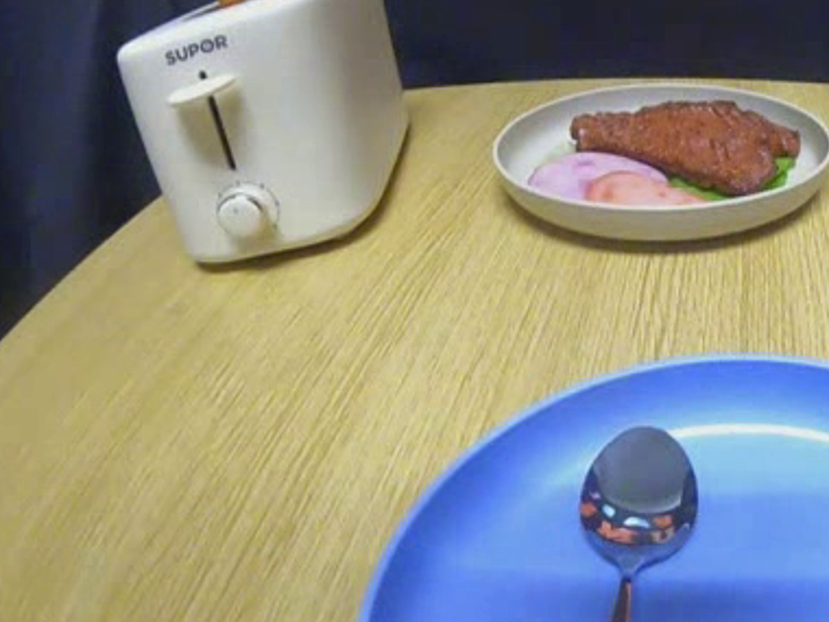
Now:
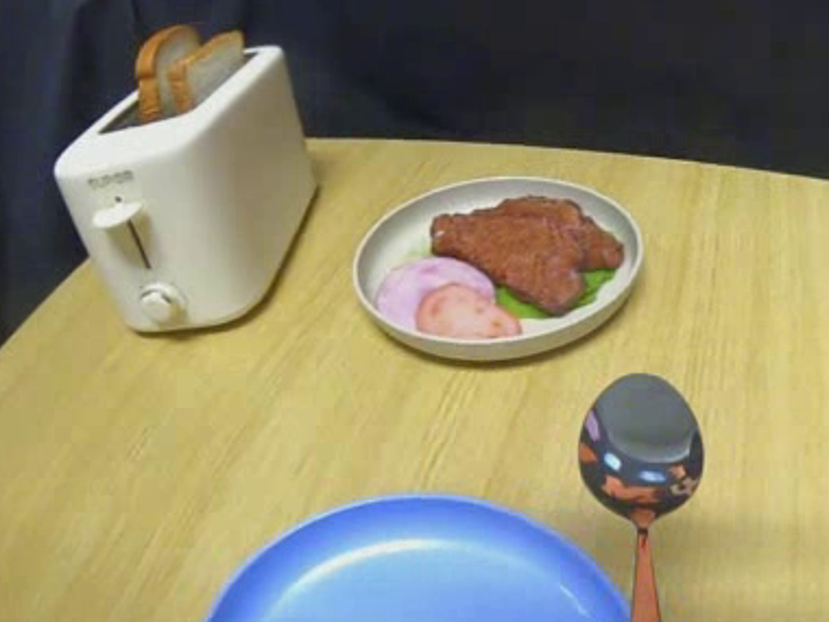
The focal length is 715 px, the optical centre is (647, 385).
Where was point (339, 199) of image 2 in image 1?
[436, 133]
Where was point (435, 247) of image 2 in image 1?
[582, 145]
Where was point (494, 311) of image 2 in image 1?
[677, 194]
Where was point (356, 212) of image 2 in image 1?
[464, 137]
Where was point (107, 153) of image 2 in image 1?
[190, 28]
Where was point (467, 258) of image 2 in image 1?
[626, 151]
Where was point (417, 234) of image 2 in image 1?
[556, 137]
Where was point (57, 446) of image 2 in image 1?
[106, 397]
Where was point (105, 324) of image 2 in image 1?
[163, 265]
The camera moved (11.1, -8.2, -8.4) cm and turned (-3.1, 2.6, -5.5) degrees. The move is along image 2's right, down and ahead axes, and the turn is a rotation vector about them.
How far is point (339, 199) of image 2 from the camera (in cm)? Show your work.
Same point in image 1: (436, 133)
Lens distortion: too large to triangulate
Depth ≈ 58.7 cm
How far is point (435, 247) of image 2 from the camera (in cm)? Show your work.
Same point in image 1: (582, 145)
Lens distortion: too large to triangulate
Depth ≈ 49.4 cm
